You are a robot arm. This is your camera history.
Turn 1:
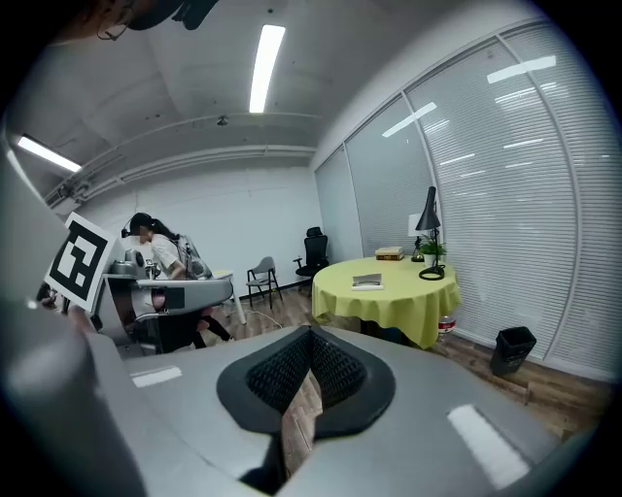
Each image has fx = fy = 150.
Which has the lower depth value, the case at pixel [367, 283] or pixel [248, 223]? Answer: The case at pixel [367, 283]
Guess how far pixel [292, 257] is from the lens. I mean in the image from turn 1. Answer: Approximately 3.01 m
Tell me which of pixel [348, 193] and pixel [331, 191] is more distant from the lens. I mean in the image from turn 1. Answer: Pixel [331, 191]
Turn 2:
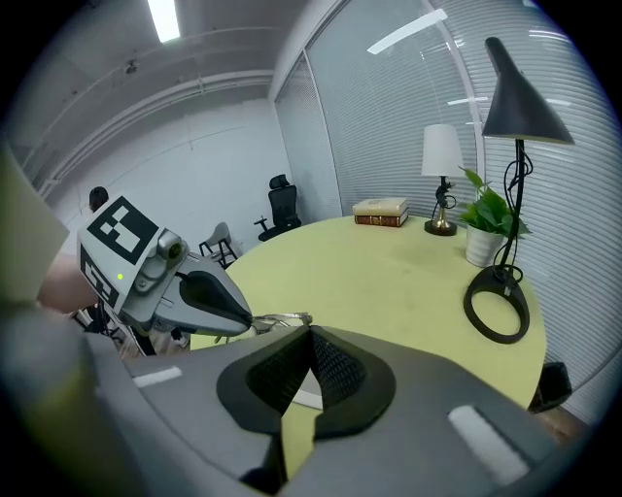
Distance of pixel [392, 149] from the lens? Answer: Approximately 0.72 m
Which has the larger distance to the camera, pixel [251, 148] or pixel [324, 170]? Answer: Pixel [251, 148]
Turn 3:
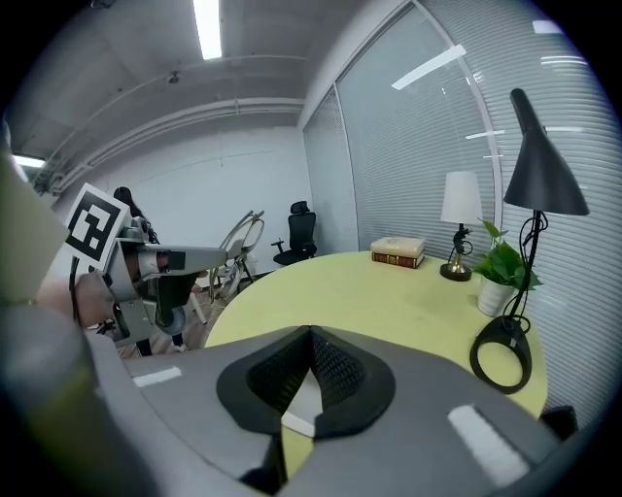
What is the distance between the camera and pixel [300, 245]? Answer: Approximately 2.27 m
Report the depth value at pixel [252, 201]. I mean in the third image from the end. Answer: Approximately 2.74 m
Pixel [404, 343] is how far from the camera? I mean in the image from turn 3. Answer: Approximately 0.25 m
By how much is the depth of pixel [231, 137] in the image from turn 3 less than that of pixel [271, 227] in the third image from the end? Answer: 0.95 m
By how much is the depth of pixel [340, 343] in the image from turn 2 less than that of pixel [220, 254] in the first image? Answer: 2.45 m
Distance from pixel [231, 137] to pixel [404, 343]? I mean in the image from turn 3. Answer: Approximately 3.05 m
